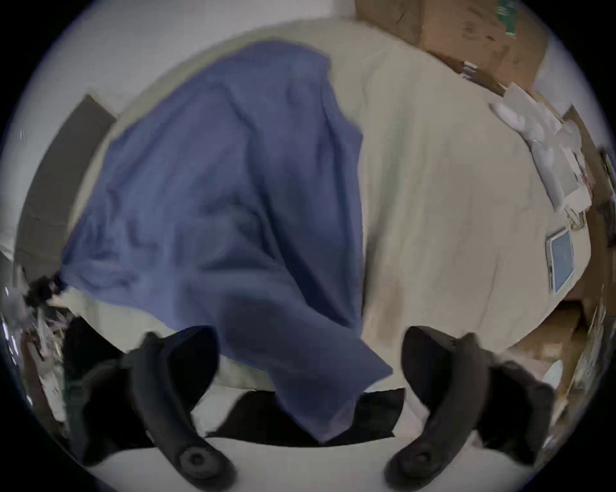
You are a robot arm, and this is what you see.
Can you tell if the spot at <272, 104> is closer to the camera than the spot at <355, 290>?
A) No B) Yes
A
Which sits further from the lens, the spot at <214, 202> or the spot at <448, 282>?
A) the spot at <214, 202> B) the spot at <448, 282>
A
Range to the spot at <289, 151>?
A) 70 millimetres B) 176 millimetres C) 111 millimetres D) 279 millimetres
B
distance camera the spot at <187, 142>
A) 174 millimetres B) 257 millimetres
A
Guess how far the spot at <231, 107> is from the lens.
A) 318 millimetres B) 566 millimetres C) 1009 millimetres D) 179 millimetres
D
